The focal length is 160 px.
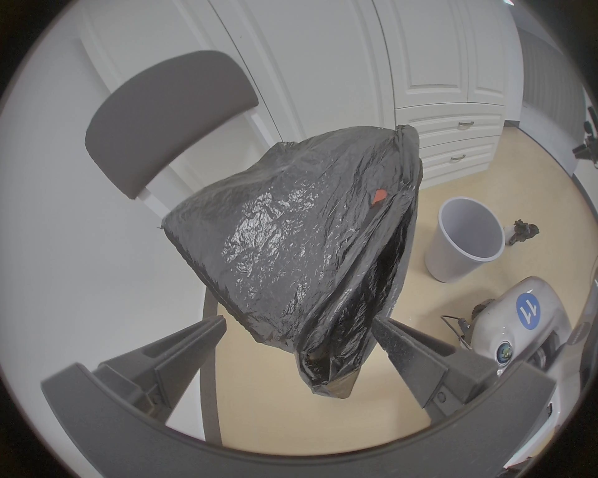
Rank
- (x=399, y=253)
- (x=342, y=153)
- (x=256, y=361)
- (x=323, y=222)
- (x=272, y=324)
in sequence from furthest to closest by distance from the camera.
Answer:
(x=256, y=361), (x=342, y=153), (x=323, y=222), (x=272, y=324), (x=399, y=253)

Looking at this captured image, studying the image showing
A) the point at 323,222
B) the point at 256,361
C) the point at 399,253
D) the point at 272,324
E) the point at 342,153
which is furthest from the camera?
the point at 256,361

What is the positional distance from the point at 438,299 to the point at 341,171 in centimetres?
58.2

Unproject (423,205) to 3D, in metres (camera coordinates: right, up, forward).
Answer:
(0.616, 0.165, 0.660)

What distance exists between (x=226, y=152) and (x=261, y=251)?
45.2cm

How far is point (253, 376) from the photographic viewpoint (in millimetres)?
508

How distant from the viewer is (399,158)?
18.7 cm

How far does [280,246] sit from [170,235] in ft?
0.715

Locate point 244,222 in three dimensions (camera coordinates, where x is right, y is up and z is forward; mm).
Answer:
(-70, 22, 204)

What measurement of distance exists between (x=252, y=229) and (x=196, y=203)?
0.141 meters

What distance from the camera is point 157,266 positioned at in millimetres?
511

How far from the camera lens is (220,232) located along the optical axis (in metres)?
0.205

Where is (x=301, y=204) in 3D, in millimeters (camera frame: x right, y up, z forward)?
(5, 45, 207)

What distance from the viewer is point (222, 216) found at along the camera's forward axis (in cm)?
21.6

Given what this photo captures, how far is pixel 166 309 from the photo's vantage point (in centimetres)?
48.6

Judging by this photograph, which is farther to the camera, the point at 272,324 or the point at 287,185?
the point at 287,185

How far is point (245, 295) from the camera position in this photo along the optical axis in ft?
0.564

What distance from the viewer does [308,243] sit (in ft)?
0.616

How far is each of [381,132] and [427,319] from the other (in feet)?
1.912

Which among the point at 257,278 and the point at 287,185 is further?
the point at 287,185

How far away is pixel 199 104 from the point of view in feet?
0.788

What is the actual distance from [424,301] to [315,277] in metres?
0.548

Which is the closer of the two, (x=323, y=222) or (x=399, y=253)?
(x=399, y=253)
